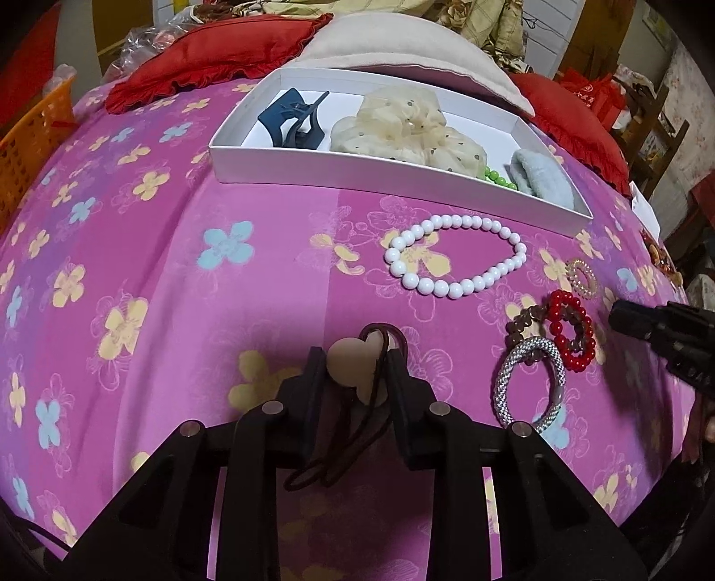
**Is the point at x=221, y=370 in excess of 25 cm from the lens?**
no

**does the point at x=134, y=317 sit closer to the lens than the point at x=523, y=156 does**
yes

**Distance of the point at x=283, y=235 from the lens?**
16 cm

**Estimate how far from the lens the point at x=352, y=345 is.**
13 cm

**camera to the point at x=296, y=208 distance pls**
18 cm

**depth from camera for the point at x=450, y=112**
30 cm

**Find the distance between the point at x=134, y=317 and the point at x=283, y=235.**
11 cm

